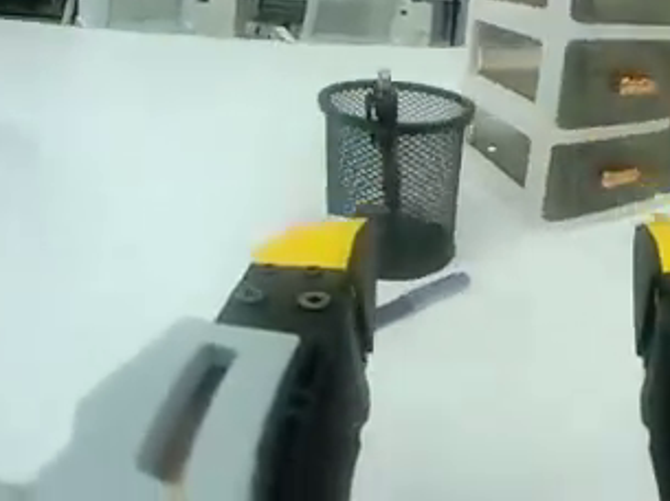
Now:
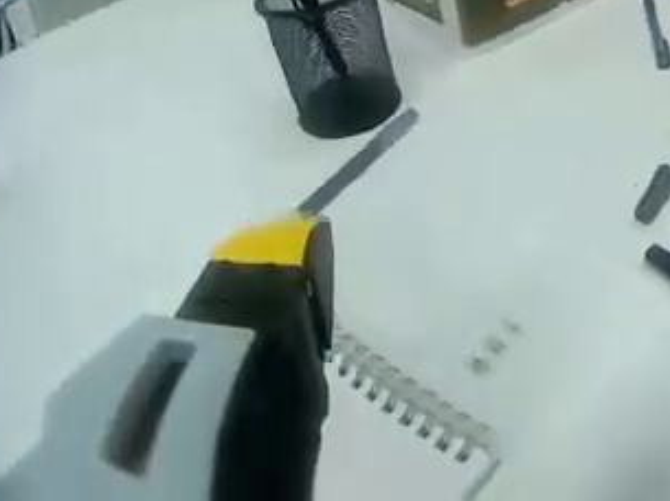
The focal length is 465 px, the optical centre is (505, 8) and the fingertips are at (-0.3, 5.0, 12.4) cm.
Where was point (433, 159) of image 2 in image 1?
[483, 332]
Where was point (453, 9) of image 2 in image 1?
[543, 175]
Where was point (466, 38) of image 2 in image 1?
[547, 210]
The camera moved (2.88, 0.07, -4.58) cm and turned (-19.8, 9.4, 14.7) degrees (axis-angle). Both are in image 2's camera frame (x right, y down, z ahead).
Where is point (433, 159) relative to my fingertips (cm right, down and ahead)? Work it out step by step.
In image 1: (483, 332)
Lens distortion: too large to triangulate
Estimated depth ~ 26.6 cm
Right of the camera ~ -4.3 cm
Down from the camera ~ 9.0 cm
From the fingertips = (right, down, depth) - fingertips = (-4.3, 9.0, 26.6) - (-0.3, 5.0, 12.4) = (-4.0, 4.0, 14.2) cm
Between the fingers? no
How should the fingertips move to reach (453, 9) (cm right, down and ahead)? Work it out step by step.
In image 1: (543, 175)
Lens distortion: too large to triangulate
Estimated depth ~ 35.9 cm
Right of the camera = (x - centre x) * depth / focal length = (453 - 505) * 35.9 / 465 = -4.0 cm
Down from the camera = (y - centre y) * depth / focal length = (9 - 8) * 35.9 / 465 = 0.1 cm
From the fingertips = (right, down, depth) - fingertips = (-4.0, 0.1, 35.9) - (-0.3, 5.0, 12.4) = (-3.7, -4.9, 23.5) cm
Between the fingers? no
